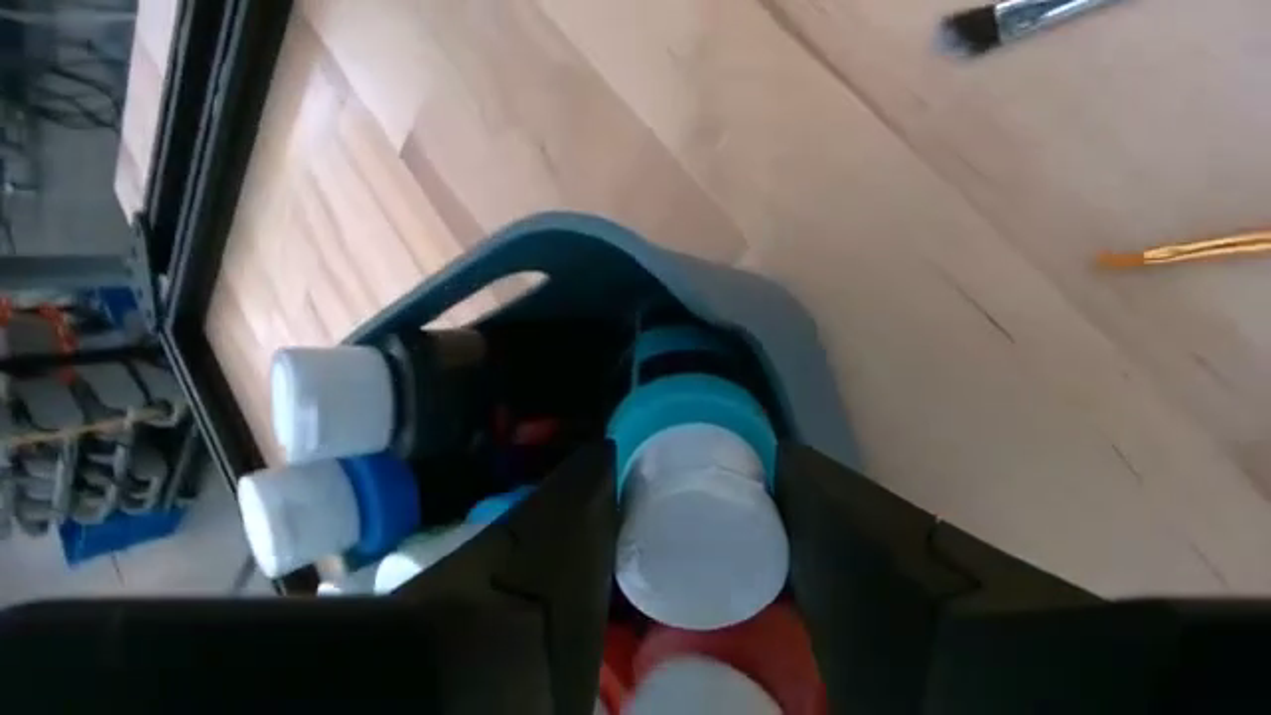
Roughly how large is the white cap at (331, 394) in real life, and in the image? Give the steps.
True size ≈ 2.5 cm
Endpoints: (330, 348), (334, 457)
Size in pixels = sqrt((334 - 330)^2 + (457 - 348)^2) = 109 px
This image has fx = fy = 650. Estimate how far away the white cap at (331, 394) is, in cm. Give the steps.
Distance from the camera = focal length * true size / size in pixels = 650 * 2.5 / 109 = 14.9 cm
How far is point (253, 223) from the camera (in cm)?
37.4
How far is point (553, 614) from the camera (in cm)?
6.2
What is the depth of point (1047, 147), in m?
0.14
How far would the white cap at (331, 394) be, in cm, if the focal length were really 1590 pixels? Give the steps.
Distance from the camera = focal length * true size / size in pixels = 1590 * 2.5 / 109 = 36.5 cm
